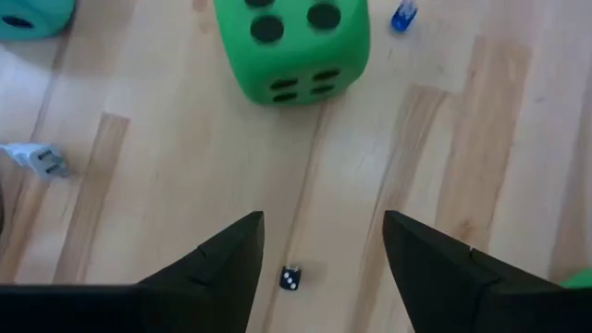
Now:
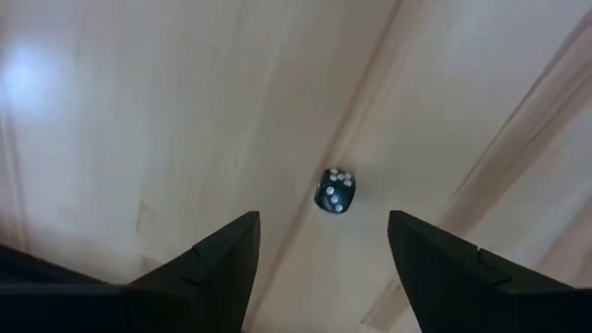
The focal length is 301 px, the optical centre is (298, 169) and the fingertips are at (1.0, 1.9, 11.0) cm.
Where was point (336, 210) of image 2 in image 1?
[291, 287]
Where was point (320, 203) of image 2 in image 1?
[282, 284]
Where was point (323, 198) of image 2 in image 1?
[283, 281]
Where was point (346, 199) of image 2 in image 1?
[296, 279]
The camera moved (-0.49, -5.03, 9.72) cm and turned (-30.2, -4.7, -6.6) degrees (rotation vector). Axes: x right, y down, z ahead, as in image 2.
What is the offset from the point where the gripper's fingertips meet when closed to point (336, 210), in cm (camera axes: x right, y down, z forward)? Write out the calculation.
Match in image 1: (291, 287)
Lens distortion: small
Without the rotation = (291, 287) rotated by (30.2, 4.7, 6.6) degrees = (312, 123)
Parallax in y = 123 − 210 = -87 px
Pixels from centre = 123 − 169 = -46 px
Depth = (focal length × move down − pixels from centre × move ahead) / parallax = (301 × (-5.03) − (-46) × 9.72) / (-87) = (-1514.03 − (-447.12)) / (-87) = -1066.91 / (-87) = 12.3 cm
Right of the camera = (x − centre x) × depth / focal length = (336 − 298) × 12.3 / 301 = 1.6 cm
Down from the camera = (y − centre y) × depth / focal length = (210 − 169) × 12.3 / 301 = 1.7 cm
Offset = (right, down, depth) − fingertips = (1.6, 1.7, 12.3) − (1.0, 1.9, 11.0) = (0.6, -0.2, 1.3) cm
Between the fingers? maybe
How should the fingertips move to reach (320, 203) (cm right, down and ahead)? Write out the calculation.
Match in image 1: (282, 284)
Lens distortion: small
Without the rotation = (282, 284) rotated by (30.2, 4.7, 6.6) degrees = (304, 119)
Parallax in y = 119 − 203 = -84 px
Pixels from centre = 119 − 169 = -50 px
Depth = (focal length × move down − pixels from centre × move ahead) / parallax = (301 × (-5.03) − (-50) × 9.72) / (-84) = (-1514.03 − (-486)) / (-84) = -1028.03 / (-84) = 12.2 cm
Right of the camera = (x − centre x) × depth / focal length = (320 − 298) × 12.2 / 301 = 0.9 cm
Down from the camera = (y − centre y) × depth / focal length = (203 − 169) × 12.2 / 301 = 1.4 cm
Offset = (right, down, depth) − fingertips = (0.9, 1.4, 12.2) − (1.0, 1.9, 11.0) = (-0.1, -0.5, 1.2) cm
Between the fingers? maybe
